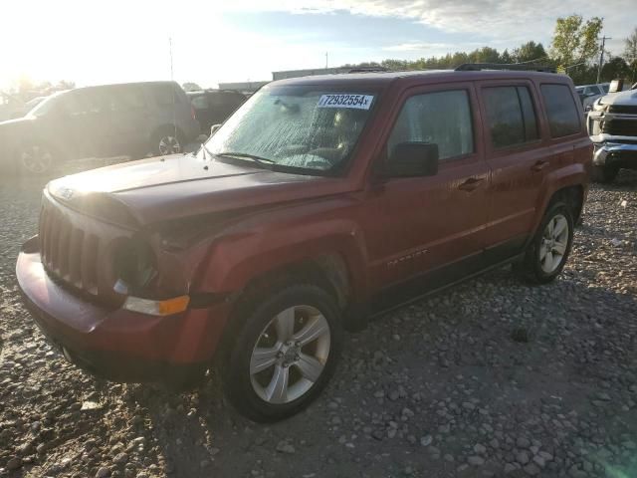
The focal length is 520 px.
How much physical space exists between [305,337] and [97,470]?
1.25m

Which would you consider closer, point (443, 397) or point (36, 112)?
point (443, 397)

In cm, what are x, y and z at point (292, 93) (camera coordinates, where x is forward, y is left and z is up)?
(378, 19, 106)

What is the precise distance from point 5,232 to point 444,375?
6.13 meters

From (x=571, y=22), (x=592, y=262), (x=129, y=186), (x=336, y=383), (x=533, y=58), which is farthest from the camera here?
(x=533, y=58)

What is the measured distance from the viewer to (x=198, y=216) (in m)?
2.51

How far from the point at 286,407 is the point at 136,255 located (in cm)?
119

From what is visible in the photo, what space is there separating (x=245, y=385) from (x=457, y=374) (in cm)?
151

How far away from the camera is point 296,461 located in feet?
8.78

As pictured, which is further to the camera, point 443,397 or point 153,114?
point 153,114

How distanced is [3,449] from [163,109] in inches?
384

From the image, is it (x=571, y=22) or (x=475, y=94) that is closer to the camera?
(x=475, y=94)

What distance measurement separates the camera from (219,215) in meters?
2.57

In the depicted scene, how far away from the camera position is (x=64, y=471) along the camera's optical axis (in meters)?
2.62

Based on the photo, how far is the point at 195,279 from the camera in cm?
239

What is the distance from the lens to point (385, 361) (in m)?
3.61

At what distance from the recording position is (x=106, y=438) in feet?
9.35

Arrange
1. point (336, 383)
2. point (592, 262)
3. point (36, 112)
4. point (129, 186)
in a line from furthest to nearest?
point (36, 112)
point (592, 262)
point (336, 383)
point (129, 186)

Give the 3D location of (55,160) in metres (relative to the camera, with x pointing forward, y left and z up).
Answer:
(10.84, 5.47, 1.62)

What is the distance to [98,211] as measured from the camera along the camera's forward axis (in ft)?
8.54

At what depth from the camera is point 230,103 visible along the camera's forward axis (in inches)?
675

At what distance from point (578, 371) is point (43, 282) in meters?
3.38

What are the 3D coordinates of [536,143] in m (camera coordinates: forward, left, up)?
(4.42, -1.85, 0.80)
